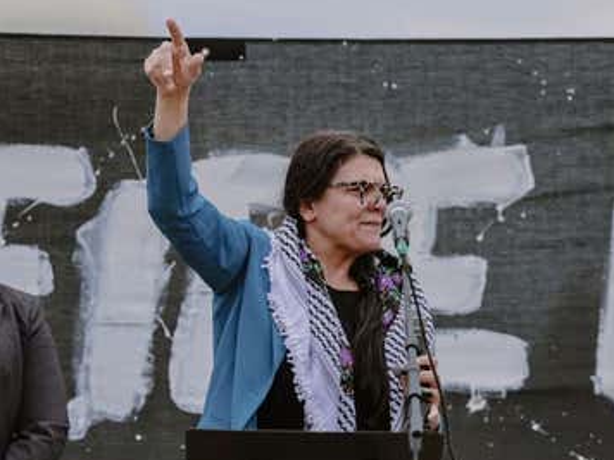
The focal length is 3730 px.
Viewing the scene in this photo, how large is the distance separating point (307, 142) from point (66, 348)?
144 inches

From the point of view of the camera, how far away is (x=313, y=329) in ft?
31.4

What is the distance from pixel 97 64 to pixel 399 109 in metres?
1.10

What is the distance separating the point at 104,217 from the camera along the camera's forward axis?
13.5m

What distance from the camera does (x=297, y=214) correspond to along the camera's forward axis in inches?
390

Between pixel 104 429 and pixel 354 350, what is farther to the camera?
pixel 104 429

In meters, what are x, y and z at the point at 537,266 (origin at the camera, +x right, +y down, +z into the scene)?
(0.83, 0.13, 13.53)

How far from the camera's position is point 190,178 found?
369 inches

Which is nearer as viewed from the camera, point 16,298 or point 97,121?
point 16,298

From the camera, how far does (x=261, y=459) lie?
29.1 feet

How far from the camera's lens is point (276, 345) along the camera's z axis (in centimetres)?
953

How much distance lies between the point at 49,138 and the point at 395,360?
404 cm

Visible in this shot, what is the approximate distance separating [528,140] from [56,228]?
1.74 m

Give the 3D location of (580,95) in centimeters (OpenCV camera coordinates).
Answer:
(99, -49, 1355)

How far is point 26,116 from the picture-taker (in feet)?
44.0

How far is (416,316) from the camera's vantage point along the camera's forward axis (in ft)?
31.2

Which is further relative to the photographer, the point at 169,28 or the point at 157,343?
the point at 157,343

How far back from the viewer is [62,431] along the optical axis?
1073 cm

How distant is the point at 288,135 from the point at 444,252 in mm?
706

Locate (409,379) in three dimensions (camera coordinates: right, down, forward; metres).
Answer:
(0.24, 0.35, 8.80)

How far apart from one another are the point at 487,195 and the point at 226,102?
101 centimetres
